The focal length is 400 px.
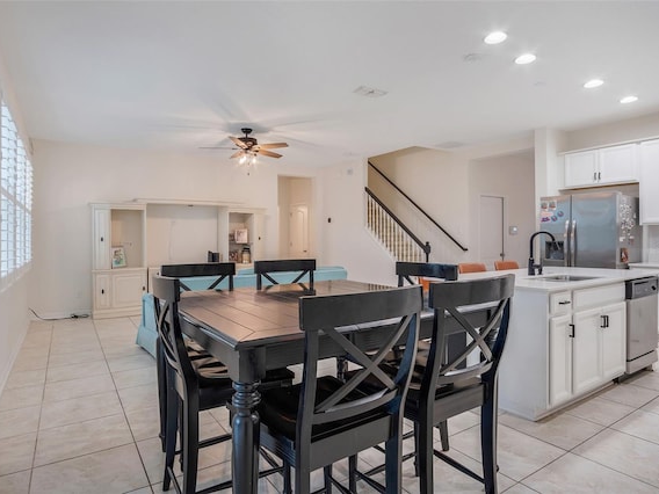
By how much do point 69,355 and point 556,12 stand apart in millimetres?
5382

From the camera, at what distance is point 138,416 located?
2.78m

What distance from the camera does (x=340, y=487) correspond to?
1.70 meters

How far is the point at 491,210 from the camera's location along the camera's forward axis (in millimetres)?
7635

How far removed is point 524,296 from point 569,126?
4.10 meters

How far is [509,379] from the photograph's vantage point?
2827 mm

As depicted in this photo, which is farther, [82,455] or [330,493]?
[82,455]

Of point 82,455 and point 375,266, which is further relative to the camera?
point 375,266

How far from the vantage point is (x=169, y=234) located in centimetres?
752

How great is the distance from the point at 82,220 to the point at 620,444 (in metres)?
7.34

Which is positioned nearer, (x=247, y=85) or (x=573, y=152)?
(x=247, y=85)

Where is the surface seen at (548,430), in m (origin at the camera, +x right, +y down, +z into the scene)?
(1.38, 1.16, 2.57)

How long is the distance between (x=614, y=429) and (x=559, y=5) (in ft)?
9.29

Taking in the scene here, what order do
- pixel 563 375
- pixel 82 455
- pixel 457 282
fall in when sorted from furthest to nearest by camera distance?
pixel 563 375
pixel 82 455
pixel 457 282

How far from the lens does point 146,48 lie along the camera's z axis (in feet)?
10.8

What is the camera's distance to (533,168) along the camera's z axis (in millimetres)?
8036

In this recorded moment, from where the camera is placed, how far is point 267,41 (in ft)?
10.5

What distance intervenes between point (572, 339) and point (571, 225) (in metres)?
3.01

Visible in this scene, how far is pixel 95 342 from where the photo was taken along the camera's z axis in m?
4.81

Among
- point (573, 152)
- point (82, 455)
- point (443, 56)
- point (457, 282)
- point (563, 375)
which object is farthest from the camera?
point (573, 152)

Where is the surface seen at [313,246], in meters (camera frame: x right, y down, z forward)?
(-0.37, -0.01, 9.40)

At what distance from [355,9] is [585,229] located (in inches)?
161

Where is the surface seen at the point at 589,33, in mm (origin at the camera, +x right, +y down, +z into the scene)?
(2023, -1664, 3174)
